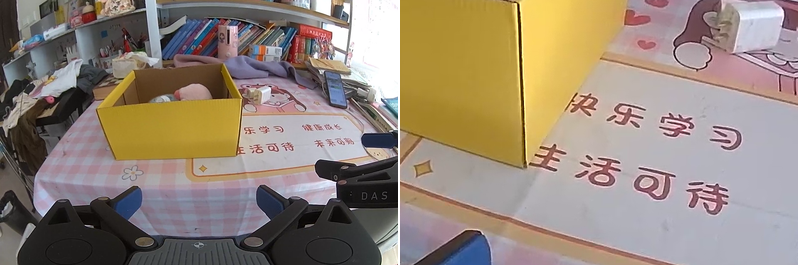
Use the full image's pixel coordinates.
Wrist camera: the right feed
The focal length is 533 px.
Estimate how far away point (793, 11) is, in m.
0.579
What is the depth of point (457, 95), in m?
0.317
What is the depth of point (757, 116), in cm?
41.5
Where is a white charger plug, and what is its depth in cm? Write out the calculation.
Pixel: (749, 24)
Endpoints: (741, 53), (746, 0)
Size in pixels = √((746 − 741)² + (53 − 0)²) = 53 px
True size ≈ 4.9 cm
Distance from the camera = focal length × true size / size in pixels = 533 × 4.9 / 53 = 49.3 cm
